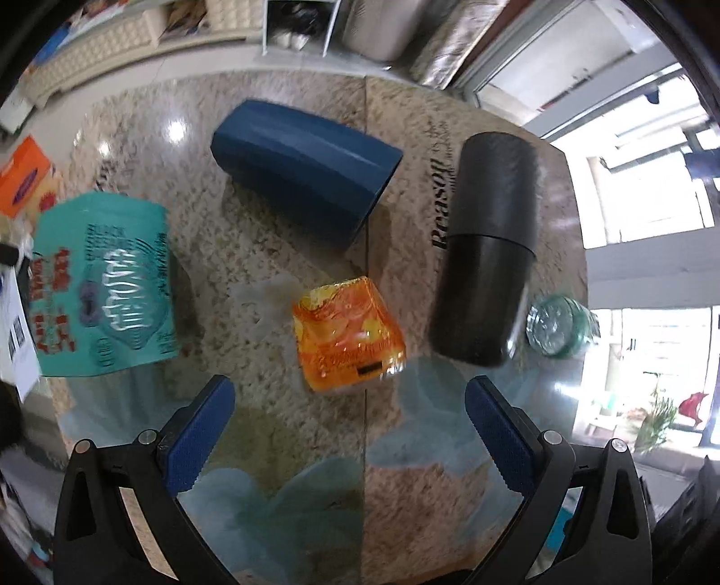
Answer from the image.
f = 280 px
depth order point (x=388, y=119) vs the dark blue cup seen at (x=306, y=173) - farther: Point (x=388, y=119)
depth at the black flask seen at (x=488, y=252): 0.191 metres
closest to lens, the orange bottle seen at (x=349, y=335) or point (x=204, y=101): The orange bottle seen at (x=349, y=335)
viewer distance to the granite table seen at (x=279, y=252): 0.237 metres
